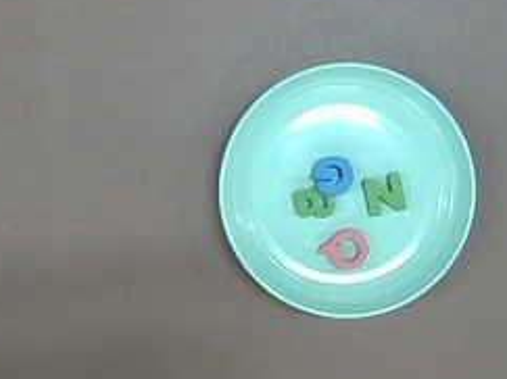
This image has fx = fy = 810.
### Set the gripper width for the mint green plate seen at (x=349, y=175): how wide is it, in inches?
About 7.8 inches

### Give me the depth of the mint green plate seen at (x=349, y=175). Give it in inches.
About 25.3 inches

